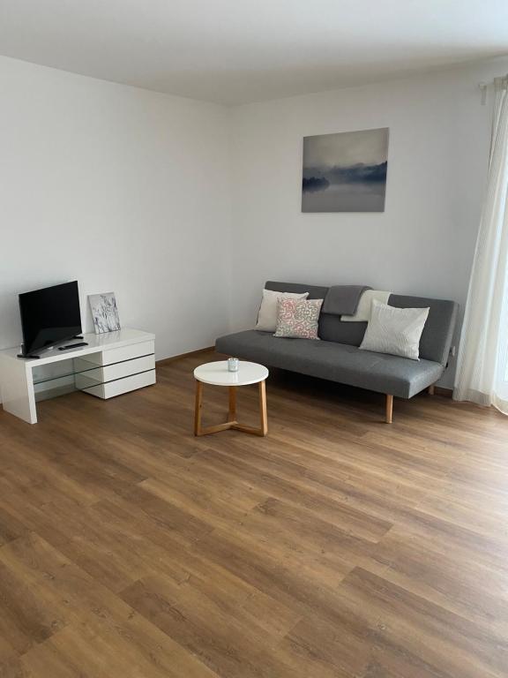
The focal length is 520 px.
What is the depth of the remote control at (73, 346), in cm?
403.3
